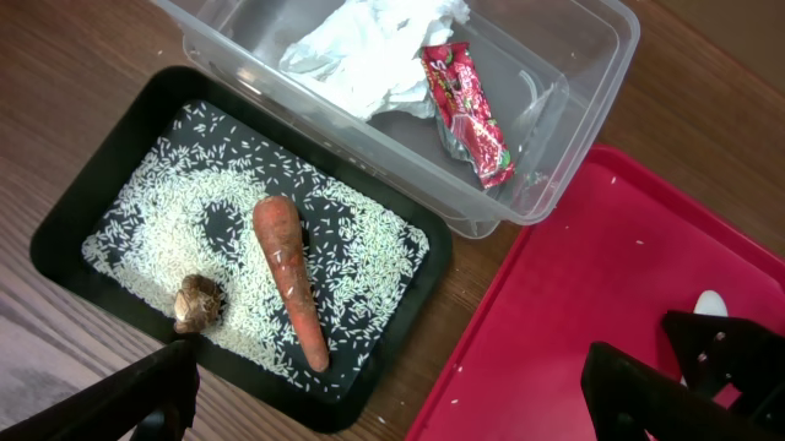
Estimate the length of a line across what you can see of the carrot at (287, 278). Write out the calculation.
Real span ≈ 13.0 cm
Edges: (270, 198), (305, 357)
Span in the image = √((305 − 270)² + (357 − 198)²) = 163 px
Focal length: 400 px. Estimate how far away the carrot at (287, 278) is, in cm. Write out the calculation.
Depth = focal length × real span ÷ span in the image = 400 × 13.0 ÷ 163 = 31.9 cm
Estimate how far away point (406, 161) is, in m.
0.265
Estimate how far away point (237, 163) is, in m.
0.340
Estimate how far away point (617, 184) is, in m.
0.382
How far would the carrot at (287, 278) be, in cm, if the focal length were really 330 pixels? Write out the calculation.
Depth = focal length × real span ÷ span in the image = 330 × 13.0 ÷ 163 = 26.3 cm
